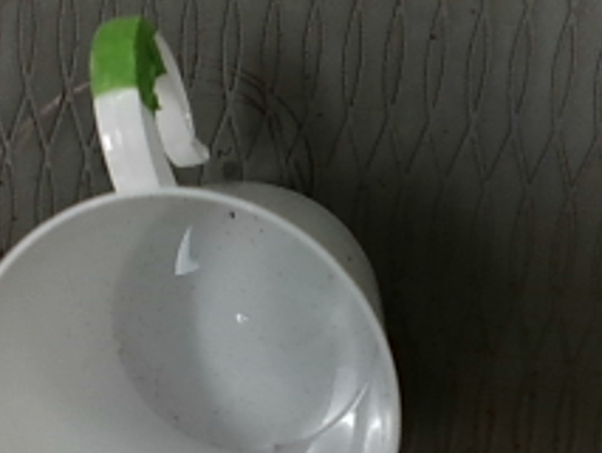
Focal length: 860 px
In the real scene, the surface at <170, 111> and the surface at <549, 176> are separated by 92 millimeters, point to point.
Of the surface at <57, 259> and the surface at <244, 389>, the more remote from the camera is the surface at <244, 389>.
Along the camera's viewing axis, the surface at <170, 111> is 171 millimeters out.
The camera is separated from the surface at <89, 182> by 219 millimeters.
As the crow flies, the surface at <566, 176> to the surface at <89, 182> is 117 millimeters.
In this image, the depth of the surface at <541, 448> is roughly 214 millimeters.
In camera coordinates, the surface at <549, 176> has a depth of 206 millimeters.
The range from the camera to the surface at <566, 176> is 205 millimeters.
